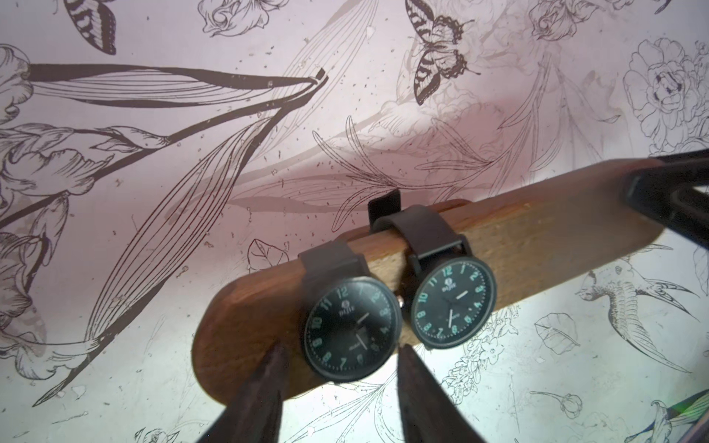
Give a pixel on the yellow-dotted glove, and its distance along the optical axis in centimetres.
I can't see the yellow-dotted glove here.
